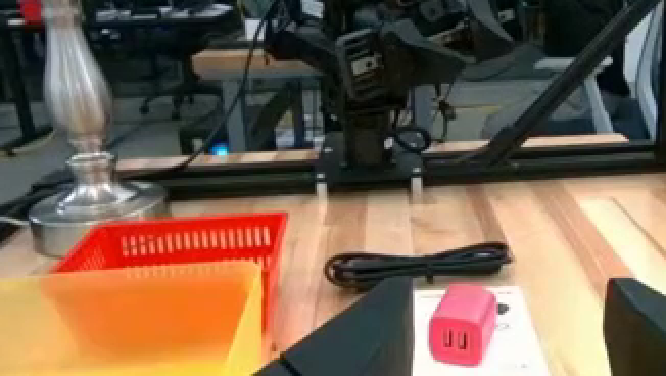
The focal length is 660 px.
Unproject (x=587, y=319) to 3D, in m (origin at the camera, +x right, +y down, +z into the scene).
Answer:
(0.183, 0.095, 0.452)

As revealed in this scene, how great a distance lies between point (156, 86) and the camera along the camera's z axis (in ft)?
12.735

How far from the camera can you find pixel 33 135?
4.395 meters

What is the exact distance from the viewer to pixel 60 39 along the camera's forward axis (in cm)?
64.2

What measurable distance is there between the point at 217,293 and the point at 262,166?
0.389 meters

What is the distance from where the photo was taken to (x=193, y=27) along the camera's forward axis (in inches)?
129.59

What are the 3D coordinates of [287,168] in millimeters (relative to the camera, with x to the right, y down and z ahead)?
(-51, -23, 822)

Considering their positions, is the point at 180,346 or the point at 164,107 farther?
the point at 164,107

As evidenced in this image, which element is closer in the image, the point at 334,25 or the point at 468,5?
the point at 468,5

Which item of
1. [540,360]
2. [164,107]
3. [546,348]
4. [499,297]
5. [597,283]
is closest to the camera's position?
[540,360]

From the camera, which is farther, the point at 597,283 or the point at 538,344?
the point at 597,283

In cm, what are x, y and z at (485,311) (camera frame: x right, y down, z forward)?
(9.1, 7.4, 38.5)

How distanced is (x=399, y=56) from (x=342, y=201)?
0.220 metres

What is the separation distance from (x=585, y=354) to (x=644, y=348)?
364 mm

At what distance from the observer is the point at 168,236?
22.40 inches

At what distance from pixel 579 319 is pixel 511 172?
0.321m

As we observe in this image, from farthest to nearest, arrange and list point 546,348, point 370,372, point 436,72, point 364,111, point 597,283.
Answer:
point 364,111, point 436,72, point 597,283, point 546,348, point 370,372

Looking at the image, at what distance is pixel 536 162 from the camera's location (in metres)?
0.754

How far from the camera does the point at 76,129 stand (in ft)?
2.197

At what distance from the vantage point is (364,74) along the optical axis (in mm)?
578

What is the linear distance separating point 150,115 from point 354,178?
344.7 cm

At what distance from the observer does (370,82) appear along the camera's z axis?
0.581 metres

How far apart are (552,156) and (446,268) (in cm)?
31.8
